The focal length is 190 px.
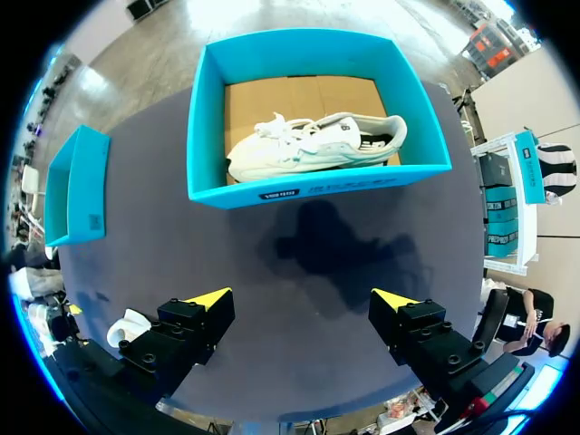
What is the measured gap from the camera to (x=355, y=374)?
34.8 centimetres

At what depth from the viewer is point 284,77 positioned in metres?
0.34

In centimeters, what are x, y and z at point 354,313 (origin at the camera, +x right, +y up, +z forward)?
(10.6, -18.4, 34.9)

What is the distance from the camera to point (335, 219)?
34.8 cm

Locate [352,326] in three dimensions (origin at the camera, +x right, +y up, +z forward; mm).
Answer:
(105, -218, 349)

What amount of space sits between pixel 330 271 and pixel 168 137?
462 millimetres

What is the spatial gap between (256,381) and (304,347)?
16.4 centimetres

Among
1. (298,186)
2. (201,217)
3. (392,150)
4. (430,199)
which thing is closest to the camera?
(298,186)

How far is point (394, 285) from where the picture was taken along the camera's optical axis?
1.165ft

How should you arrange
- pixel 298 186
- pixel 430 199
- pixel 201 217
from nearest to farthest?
pixel 298 186 → pixel 201 217 → pixel 430 199

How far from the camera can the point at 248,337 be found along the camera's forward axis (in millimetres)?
335

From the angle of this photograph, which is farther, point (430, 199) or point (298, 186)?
point (430, 199)

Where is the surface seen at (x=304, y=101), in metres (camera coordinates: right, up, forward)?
(0.003, 0.254, 0.340)

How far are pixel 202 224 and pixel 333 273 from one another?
0.873ft

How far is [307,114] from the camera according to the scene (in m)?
0.34

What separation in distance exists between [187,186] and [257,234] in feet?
0.59

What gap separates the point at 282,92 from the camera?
336 millimetres

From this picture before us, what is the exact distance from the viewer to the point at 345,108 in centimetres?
34.7

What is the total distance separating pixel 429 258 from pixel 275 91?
0.50 m

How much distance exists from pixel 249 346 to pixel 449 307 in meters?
0.52

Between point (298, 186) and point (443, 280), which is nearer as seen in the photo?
point (298, 186)

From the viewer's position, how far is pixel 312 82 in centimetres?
34.1

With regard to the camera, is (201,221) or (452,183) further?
(452,183)
